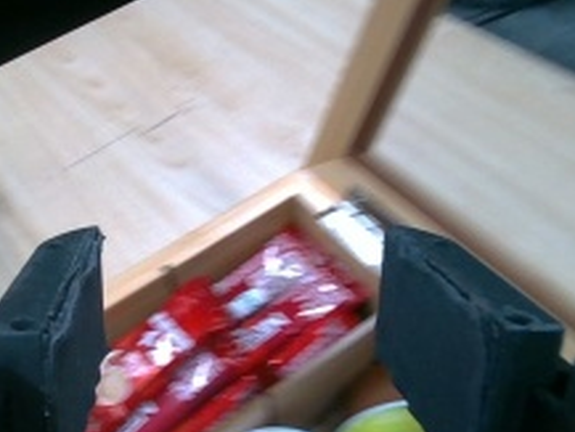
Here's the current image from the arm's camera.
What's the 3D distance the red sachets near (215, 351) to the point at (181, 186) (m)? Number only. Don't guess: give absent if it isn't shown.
0.171

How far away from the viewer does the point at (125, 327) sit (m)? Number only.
0.231

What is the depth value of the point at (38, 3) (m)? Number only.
1.118

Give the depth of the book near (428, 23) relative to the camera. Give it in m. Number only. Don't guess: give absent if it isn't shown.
absent

